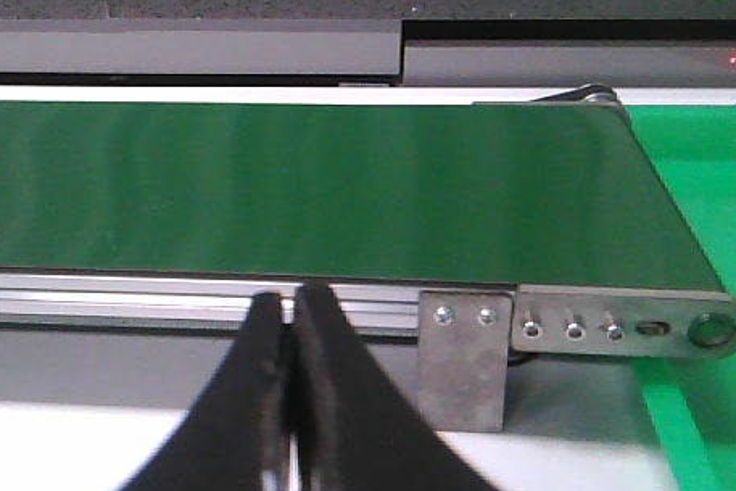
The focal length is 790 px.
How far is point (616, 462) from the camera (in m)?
0.303
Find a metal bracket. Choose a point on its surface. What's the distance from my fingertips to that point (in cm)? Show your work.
Where the fingertips would meet: at (305, 350), depth ≈ 11.7 cm
Metal bracket: at (463, 324), depth ≈ 29.4 cm
Forward = object depth - fingertip depth = 29.4 - 11.7 = 17.7 cm
Right of the fingertips ≈ 6.3 cm
Down from the fingertips ≈ 3.9 cm
Total distance = √(forward² + right² + down²) = √(17.7² + 6.3² + 3.9²) = 19.2 cm
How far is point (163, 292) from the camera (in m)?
0.305
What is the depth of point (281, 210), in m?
0.339
